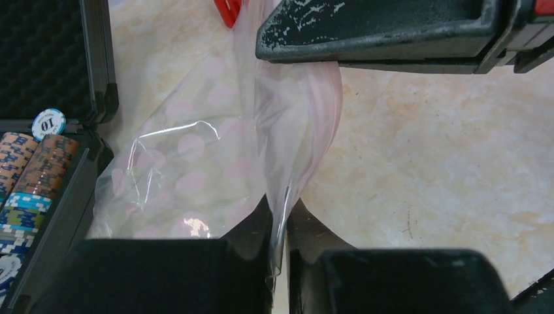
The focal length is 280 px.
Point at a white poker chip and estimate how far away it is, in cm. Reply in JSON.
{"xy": [49, 123], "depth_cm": 32.3}
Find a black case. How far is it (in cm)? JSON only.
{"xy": [56, 52], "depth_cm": 33.4}
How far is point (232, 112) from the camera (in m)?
0.39
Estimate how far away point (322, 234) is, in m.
0.09
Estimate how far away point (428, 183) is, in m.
0.30
